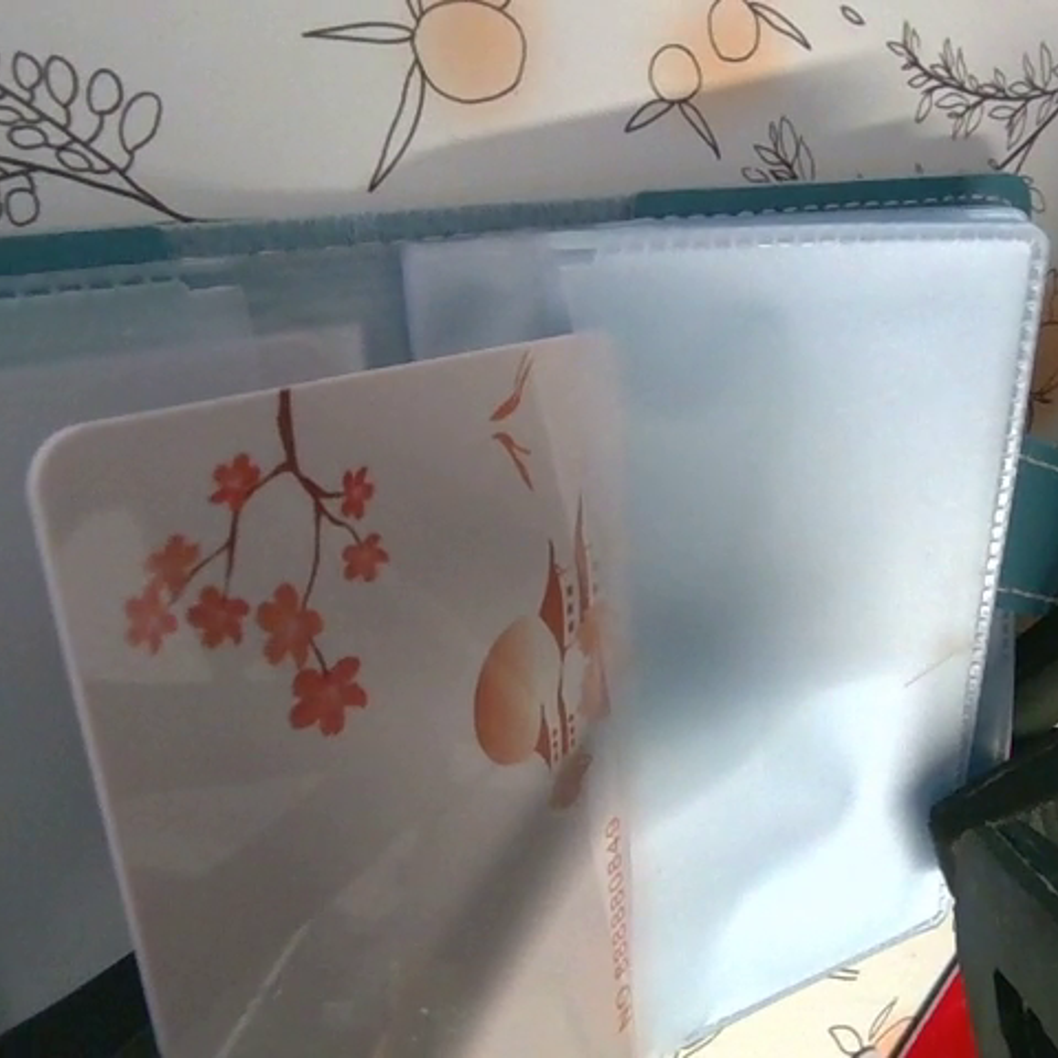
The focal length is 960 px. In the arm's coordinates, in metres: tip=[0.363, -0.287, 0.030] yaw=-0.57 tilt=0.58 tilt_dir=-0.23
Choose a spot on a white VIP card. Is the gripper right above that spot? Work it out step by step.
White VIP card: at (331, 545)
Where the gripper would land: (649, 846)
Error right in the image ≈ -0.030 m
Error up in the image ≈ 0.040 m
Image right, in the arm's axes = (cos(yaw), sin(yaw)) = (cos(-0.57), sin(-0.57)) = (0.842, -0.540)
Image up, in the arm's axes = (-sin(yaw), cos(yaw)) = (0.540, 0.842)
Move = error right × image right + error up × image up = -0.030 × (0.842, -0.540) + 0.040 × (0.540, 0.842) = (-0.004, 0.050) m
New position = tip + move = (0.363, -0.287) + (-0.004, 0.050) = (0.359, -0.237) m
Length of the move = √((-0.004)² + 0.050²) = 0.050 m
Lined up (within 0.02 m)? 0.050 ≥ 0.02, so no
